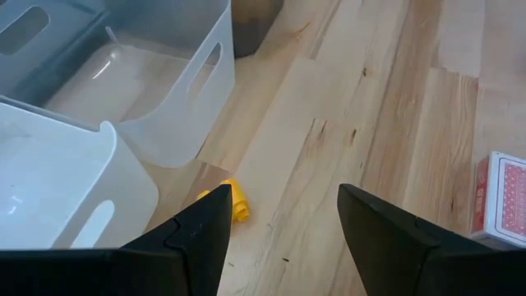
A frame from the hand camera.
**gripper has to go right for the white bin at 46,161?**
No.

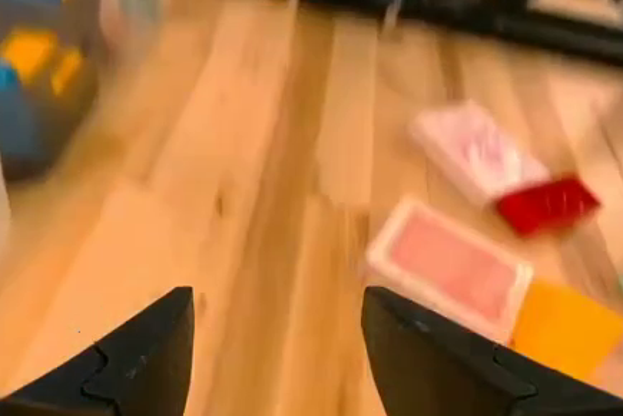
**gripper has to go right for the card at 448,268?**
Yes.

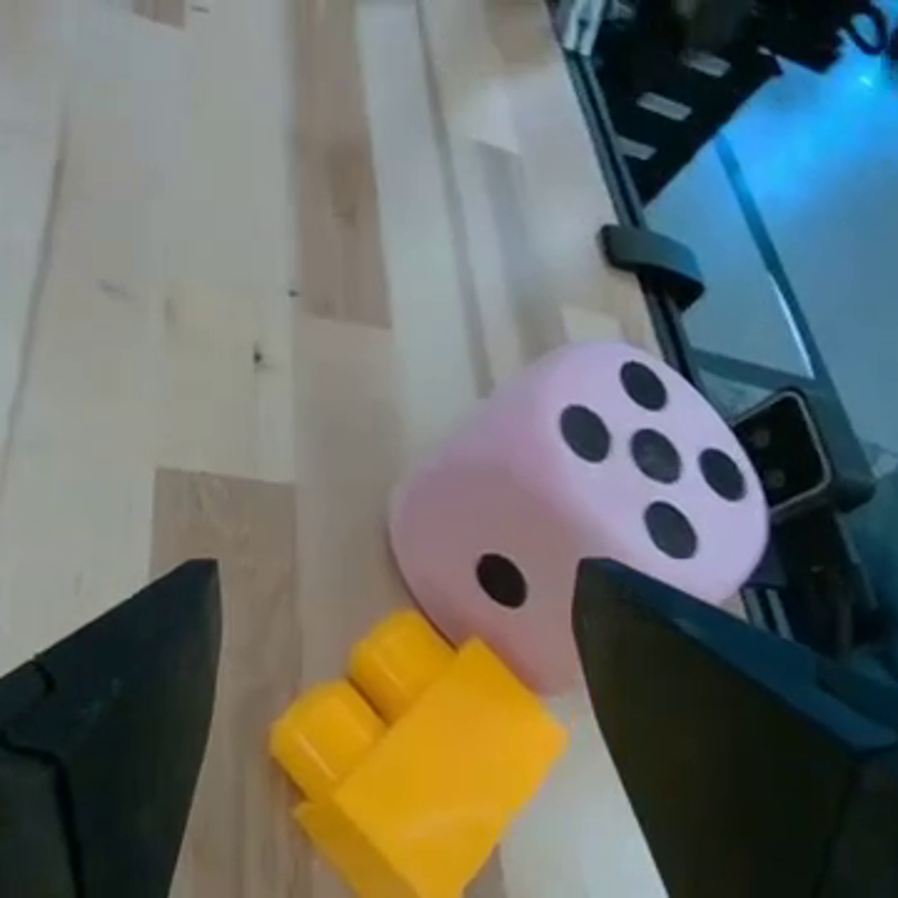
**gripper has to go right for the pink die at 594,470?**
Yes.

